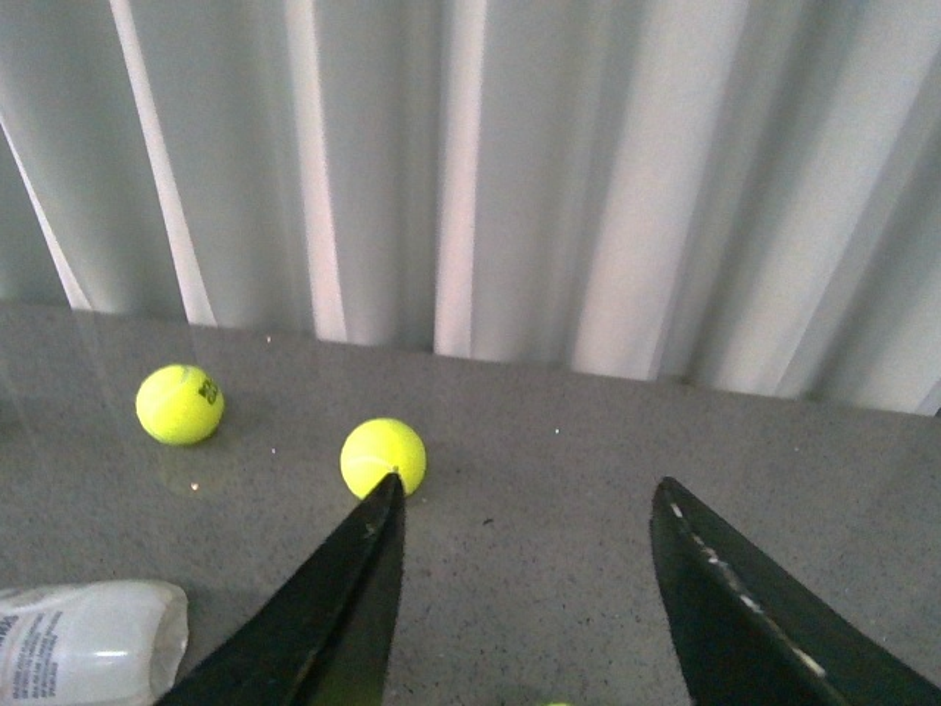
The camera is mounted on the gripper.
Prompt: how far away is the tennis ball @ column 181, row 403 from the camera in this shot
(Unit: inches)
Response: Maybe 19 inches.

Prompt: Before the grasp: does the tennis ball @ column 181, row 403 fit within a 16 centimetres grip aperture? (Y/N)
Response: Y

